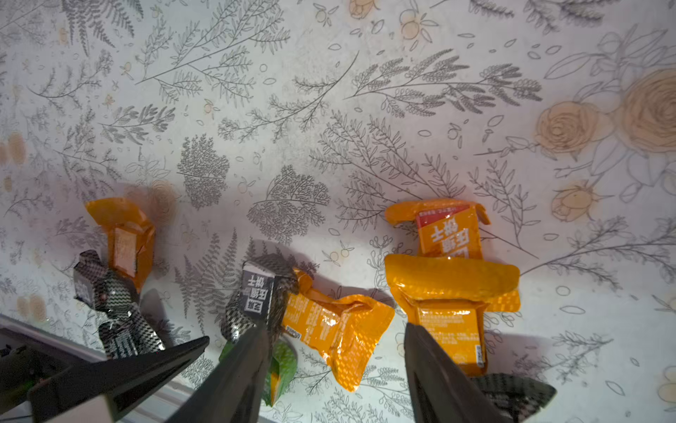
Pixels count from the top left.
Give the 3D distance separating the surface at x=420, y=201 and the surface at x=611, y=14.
130 millimeters
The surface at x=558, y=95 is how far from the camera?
133 millimeters
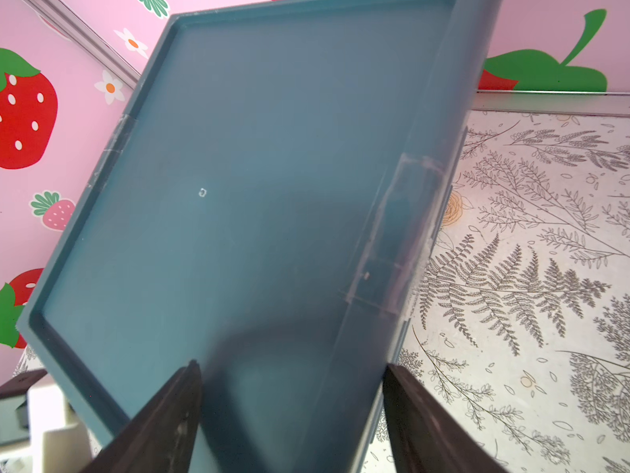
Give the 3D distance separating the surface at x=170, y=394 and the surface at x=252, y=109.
119 millimeters
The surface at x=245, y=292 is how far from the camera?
109 millimeters
